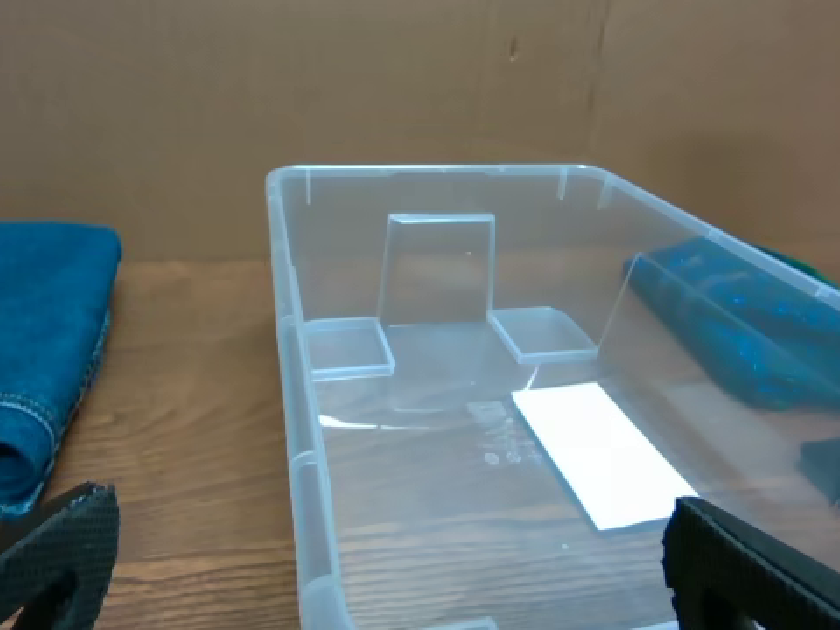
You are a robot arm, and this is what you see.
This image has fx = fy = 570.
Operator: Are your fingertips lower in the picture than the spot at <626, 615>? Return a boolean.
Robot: False.
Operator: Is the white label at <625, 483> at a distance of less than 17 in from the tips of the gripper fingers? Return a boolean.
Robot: true
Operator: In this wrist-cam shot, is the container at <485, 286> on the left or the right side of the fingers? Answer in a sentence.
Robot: The side of the gripper that the container at <485, 286> is on is the right.
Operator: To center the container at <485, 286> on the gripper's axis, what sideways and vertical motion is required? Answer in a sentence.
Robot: The alignment correction needed for the container at <485, 286> in the gripper's own frame is 8.2 cm to the right and 11.9 cm down.
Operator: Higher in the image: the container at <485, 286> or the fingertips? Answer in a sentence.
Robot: The container at <485, 286> is higher in the image.
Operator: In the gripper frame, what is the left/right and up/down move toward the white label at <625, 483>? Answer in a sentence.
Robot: The in-plane displacement from the gripper axis to the white label at <625, 483> amounts to 14.2 cm to the right and 16.8 cm down.
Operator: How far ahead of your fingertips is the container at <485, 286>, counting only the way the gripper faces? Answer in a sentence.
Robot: The fingertips would draw level with the container at <485, 286> after a forward move of 37.9 cm.
